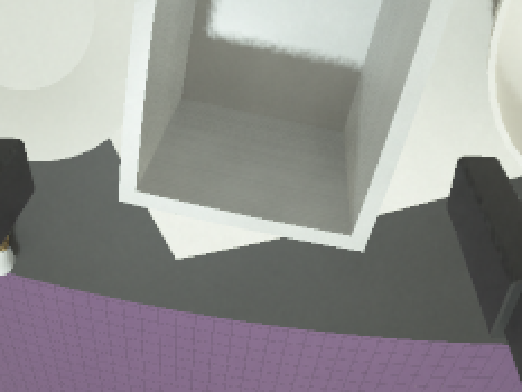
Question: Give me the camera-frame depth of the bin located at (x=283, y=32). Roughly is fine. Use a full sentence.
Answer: The camera is separated from the bin located at (x=283, y=32) by 9 inches.

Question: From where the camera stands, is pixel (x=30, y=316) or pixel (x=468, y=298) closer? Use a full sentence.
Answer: Looking at pixel (x=30, y=316) and pixel (x=468, y=298), what sits nearer the lens is pixel (x=468, y=298).

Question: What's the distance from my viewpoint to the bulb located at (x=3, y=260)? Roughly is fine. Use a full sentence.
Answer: From the viewpoint of this photo, the bulb located at (x=3, y=260) is 13 inches away.

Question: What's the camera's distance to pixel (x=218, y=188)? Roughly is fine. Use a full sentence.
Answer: The depth of pixel (x=218, y=188) is 8 inches.

